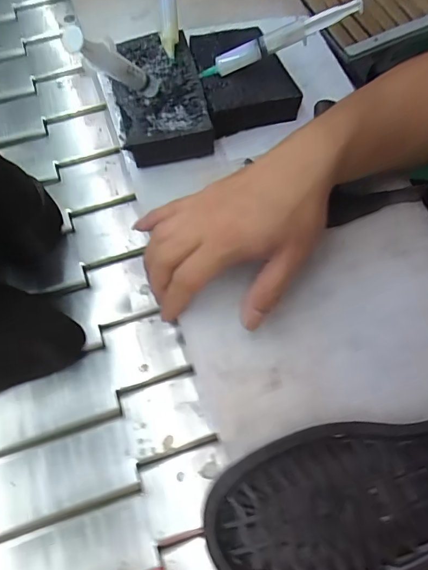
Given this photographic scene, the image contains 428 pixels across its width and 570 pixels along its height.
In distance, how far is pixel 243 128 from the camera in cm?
40.2

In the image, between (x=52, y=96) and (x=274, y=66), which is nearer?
(x=274, y=66)

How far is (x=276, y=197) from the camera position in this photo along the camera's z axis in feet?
0.93

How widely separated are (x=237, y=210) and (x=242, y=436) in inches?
6.56

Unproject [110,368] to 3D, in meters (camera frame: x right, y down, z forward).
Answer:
(-0.094, 0.076, 0.372)

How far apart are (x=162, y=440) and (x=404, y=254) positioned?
0.27 metres

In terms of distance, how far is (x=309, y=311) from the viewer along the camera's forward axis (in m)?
0.34

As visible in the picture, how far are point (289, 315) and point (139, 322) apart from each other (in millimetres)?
142

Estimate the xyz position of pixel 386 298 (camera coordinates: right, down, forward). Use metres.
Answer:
(0.146, 0.012, 0.349)

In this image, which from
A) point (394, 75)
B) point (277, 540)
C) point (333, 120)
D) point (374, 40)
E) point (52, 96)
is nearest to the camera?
point (277, 540)

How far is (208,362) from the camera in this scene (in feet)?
1.07

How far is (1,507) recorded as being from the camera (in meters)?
0.33

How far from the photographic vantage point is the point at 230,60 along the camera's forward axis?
0.37 m

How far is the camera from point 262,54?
0.37m

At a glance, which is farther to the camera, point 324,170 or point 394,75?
point 394,75

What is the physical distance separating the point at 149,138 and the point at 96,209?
0.367 ft

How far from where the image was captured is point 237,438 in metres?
0.31

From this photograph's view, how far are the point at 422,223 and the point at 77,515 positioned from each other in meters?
0.39

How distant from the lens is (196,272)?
301 millimetres

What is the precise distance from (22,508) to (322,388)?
26.1 cm

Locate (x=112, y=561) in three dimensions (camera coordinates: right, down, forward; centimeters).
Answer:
(-8.0, 21.8, 32.3)

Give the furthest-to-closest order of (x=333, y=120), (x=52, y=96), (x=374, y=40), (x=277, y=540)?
(x=374, y=40) > (x=52, y=96) > (x=333, y=120) > (x=277, y=540)

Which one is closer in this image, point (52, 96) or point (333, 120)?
point (333, 120)
